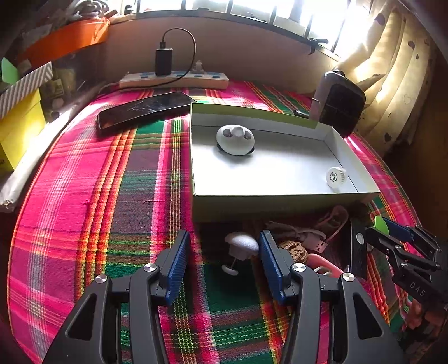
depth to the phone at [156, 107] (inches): 8.9
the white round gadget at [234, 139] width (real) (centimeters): 4.4
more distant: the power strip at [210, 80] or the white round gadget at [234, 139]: power strip
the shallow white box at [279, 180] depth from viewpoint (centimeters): 18.2
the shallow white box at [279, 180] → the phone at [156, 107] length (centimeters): 20.3
